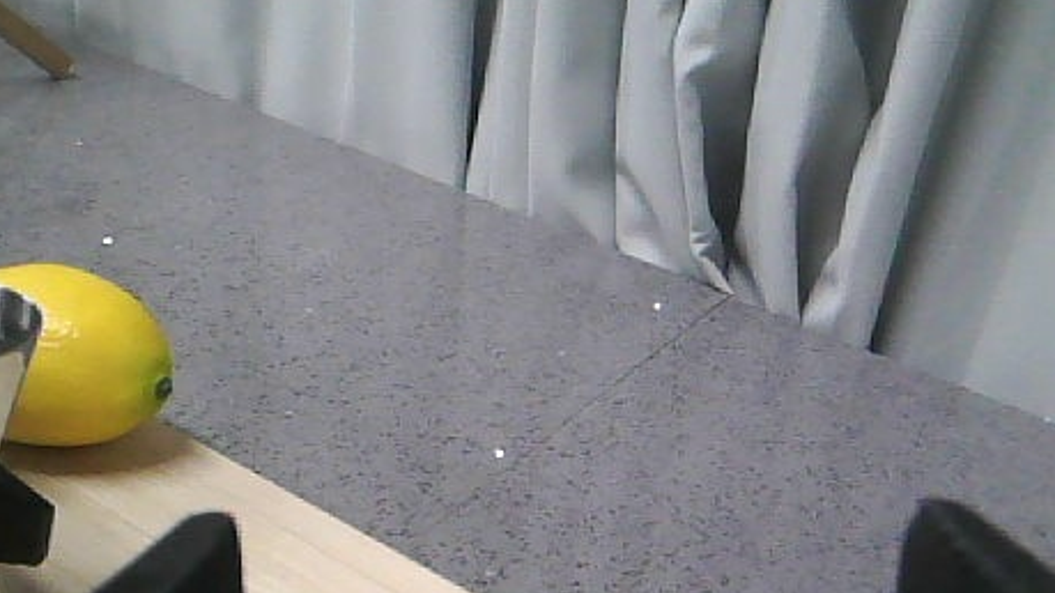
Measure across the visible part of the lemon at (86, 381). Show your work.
Actual size ≈ 6.4 cm
Endpoints: (68, 268), (96, 443)
Apparent size = sqrt((96 - 68)^2 + (443 - 268)^2) = 177 px
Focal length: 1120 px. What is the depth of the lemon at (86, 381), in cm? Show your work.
Distance from the camera = focal length * actual size / apparent size = 1120 * 6.4 / 177 = 40.5 cm
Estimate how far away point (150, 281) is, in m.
0.58
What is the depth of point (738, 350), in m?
0.61
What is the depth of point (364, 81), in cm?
77.4
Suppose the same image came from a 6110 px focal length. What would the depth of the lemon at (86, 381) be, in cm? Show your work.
Distance from the camera = focal length * actual size / apparent size = 6110 * 6.4 / 177 = 220.9 cm
